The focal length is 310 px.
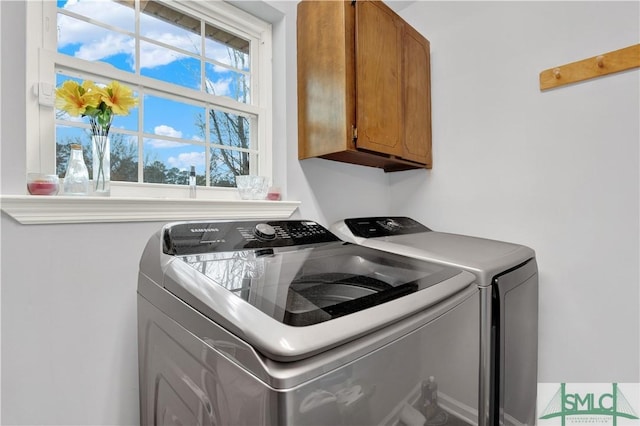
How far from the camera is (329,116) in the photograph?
1.55 m

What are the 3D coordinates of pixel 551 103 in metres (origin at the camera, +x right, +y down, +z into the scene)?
(1.16, -0.55, 1.56)

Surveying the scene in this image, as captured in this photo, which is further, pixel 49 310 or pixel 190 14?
pixel 190 14

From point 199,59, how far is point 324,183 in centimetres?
91

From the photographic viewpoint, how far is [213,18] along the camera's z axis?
1577 millimetres

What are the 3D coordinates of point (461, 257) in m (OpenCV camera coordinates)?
(0.54, 0.17, 1.19)

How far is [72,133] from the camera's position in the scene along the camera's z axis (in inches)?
46.2

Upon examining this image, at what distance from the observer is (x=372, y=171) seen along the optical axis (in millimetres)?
2186

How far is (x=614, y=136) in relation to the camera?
54.7 inches

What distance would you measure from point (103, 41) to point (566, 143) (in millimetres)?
2110

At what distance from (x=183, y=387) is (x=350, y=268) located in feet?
1.86

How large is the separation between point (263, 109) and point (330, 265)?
43.0 inches

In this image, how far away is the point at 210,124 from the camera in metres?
1.59

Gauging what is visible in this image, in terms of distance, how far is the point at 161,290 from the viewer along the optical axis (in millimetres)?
840

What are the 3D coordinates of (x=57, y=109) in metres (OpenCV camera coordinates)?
(-0.94, -0.37, 1.12)

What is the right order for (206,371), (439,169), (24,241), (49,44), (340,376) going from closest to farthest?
(340,376)
(206,371)
(24,241)
(49,44)
(439,169)

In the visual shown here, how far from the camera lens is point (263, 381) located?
0.51 m

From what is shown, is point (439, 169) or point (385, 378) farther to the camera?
point (439, 169)

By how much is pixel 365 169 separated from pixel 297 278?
1.40 meters

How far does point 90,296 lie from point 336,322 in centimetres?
92

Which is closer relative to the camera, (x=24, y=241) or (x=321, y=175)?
(x=24, y=241)

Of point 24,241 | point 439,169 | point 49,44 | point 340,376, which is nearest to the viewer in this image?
point 340,376

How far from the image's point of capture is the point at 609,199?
4.60ft
